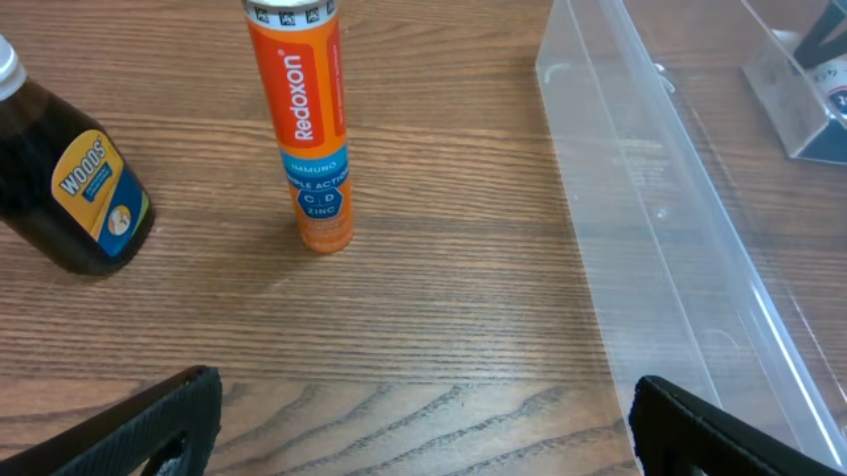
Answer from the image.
Input: If I poke the orange Redoxon tube at (293, 25) on its right side, will it slide toward the centre of the photo?
[1] yes
[2] no
Output: 2
Input: If the small dark bottle at (74, 200) and the orange Redoxon tube at (293, 25) swapped places, on which side of the small dark bottle at (74, 200) would the orange Redoxon tube at (293, 25) then be in the image, right or left?
[1] left
[2] right
Output: 1
Input: Swiping the small dark bottle at (74, 200) away from the gripper: left or right, from the camera's view?
[1] right
[2] left
Output: 2
